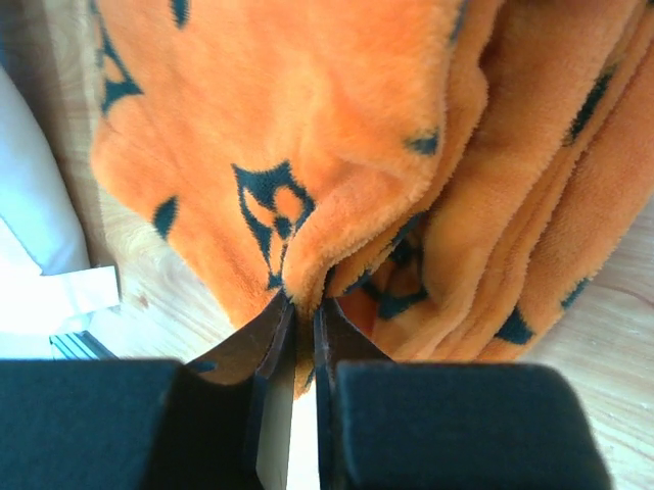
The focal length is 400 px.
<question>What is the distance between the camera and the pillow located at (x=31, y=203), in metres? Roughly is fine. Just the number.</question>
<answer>0.42</answer>
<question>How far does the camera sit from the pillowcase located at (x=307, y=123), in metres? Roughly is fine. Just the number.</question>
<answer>0.12</answer>
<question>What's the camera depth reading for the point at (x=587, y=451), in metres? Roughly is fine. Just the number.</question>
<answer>0.03</answer>
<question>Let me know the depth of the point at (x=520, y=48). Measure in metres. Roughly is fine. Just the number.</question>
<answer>0.09</answer>
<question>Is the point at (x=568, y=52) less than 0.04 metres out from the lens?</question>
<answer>no</answer>
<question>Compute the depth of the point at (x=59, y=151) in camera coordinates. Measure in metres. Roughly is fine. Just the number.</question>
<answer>0.49</answer>
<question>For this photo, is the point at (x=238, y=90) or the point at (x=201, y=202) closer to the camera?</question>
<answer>point at (x=238, y=90)</answer>
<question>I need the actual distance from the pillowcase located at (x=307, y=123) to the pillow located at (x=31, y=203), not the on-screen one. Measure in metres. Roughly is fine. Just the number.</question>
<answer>0.43</answer>
